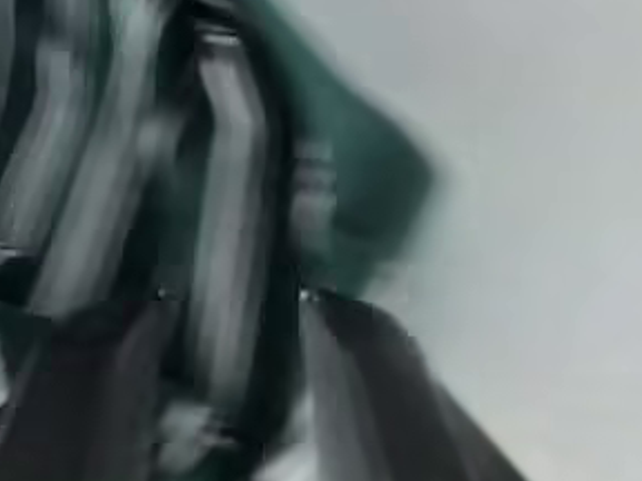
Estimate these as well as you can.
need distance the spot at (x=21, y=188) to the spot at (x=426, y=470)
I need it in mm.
about 124 mm
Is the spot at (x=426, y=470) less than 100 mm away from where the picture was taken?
yes
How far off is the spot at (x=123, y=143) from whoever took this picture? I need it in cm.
about 14.7 cm
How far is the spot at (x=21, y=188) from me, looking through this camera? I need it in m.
about 0.152 m
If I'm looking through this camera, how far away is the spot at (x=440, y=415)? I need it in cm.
about 7.0 cm
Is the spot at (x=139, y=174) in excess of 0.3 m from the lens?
no
